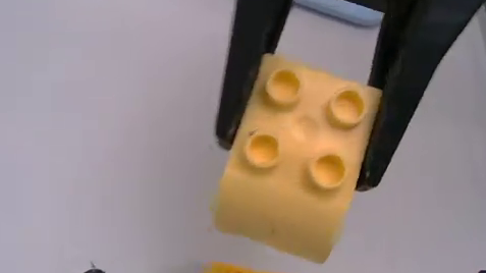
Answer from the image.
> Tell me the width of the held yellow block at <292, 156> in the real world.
Around 3.0 cm across.
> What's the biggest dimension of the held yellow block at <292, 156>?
Around 4.6 cm, longest side.
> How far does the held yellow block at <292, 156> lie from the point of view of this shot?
Roughly 9.4 cm.
